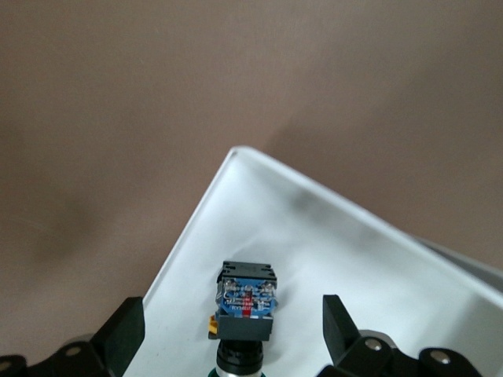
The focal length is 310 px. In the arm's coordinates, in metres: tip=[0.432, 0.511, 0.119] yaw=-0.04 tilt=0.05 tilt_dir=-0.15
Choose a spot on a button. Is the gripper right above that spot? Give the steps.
Button: at (246, 303)
Where the gripper would land: (234, 245)
Gap right in the picture ≈ 0.008 m
Gap up in the picture ≈ -0.029 m
Picture right, in the arm's axes = (cos(yaw), sin(yaw)) = (cos(-0.04), sin(-0.04)) = (0.999, -0.040)
Picture up, in the arm's axes = (-sin(yaw), cos(yaw)) = (0.040, 0.999)
Move = gap right * picture right + gap up * picture up = 0.008 * (0.999, -0.040) + (-0.029) * (0.040, 0.999) = (0.007, -0.029) m
New position = tip + move = (0.432, 0.511) + (0.007, -0.029) = (0.439, 0.482) m
Length of the move = sqrt(0.007^2 + (-0.029)^2) = 0.030 m
Lined up (within 0.02 m)? 0.030 >= 0.02, so no
